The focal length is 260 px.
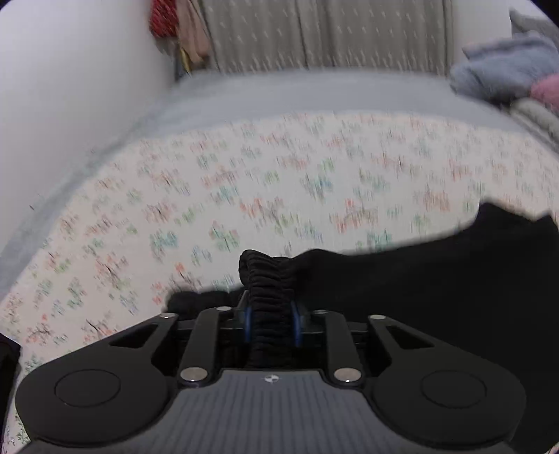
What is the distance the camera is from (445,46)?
1416mm

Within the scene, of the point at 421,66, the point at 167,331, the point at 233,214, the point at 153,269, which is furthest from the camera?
the point at 421,66

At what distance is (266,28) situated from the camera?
1619 mm

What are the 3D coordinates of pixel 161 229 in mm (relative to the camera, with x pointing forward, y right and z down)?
(314, -140, -12)

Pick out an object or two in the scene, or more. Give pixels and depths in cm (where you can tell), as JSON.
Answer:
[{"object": "black pants", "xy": [437, 279]}, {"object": "bed", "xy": [245, 196], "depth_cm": 33.5}]

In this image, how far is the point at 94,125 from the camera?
1190mm

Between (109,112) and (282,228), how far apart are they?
165.6 cm

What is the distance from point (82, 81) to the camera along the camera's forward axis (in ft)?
3.318

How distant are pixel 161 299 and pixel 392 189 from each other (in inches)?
11.64

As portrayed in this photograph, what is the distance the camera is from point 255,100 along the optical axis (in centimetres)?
69.0

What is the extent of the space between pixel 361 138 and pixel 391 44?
2.050 m

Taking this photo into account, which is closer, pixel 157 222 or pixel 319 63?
pixel 157 222

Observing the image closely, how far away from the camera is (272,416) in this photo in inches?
1.92

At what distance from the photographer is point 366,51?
1667mm

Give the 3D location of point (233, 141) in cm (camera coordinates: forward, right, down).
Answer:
(46.7, -7.1, -18.4)

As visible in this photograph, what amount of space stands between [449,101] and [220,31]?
1.939 metres

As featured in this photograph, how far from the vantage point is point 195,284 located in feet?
0.805

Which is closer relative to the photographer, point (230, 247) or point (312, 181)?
point (230, 247)
